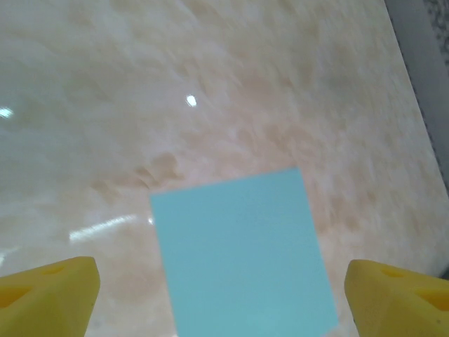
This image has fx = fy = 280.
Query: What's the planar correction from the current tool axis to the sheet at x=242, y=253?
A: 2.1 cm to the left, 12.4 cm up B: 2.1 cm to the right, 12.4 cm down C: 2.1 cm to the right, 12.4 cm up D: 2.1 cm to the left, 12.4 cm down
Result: B: 2.1 cm to the right, 12.4 cm down
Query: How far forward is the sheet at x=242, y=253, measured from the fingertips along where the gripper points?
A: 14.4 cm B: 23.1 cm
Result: A: 14.4 cm
